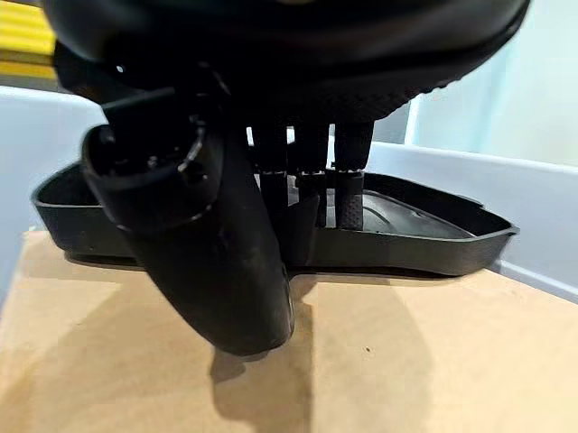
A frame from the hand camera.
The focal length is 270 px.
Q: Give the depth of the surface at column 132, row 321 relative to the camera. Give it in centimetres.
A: About 9.9 centimetres.
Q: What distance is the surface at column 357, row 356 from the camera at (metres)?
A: It's about 0.100 metres away.
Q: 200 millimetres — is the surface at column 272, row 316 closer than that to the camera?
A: yes
